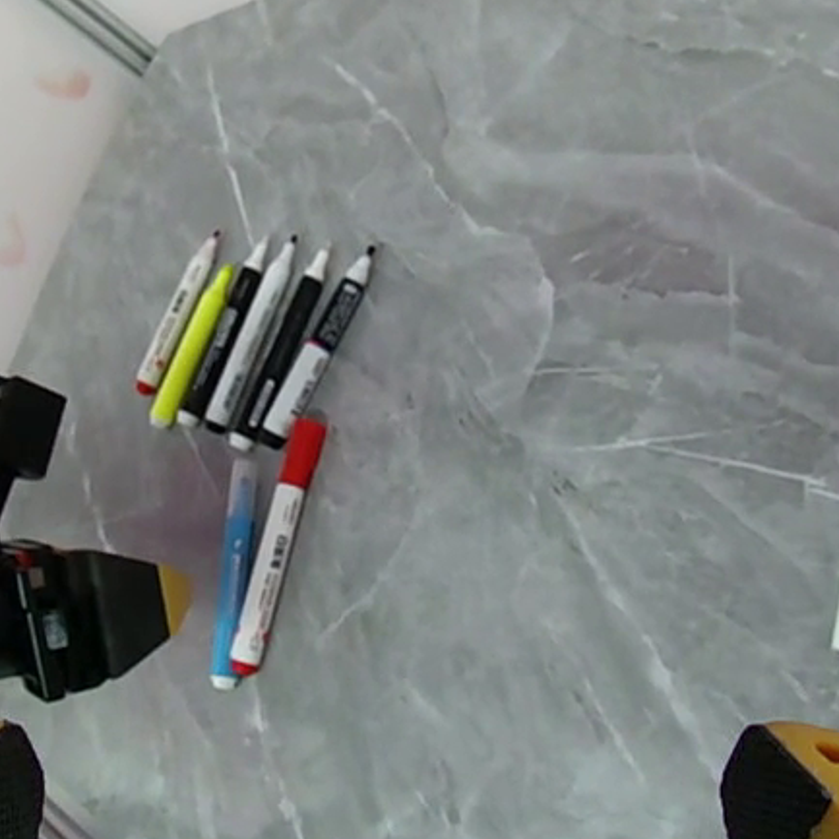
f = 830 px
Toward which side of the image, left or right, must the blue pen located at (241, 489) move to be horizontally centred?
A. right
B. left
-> A. right
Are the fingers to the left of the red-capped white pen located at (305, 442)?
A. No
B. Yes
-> A. No
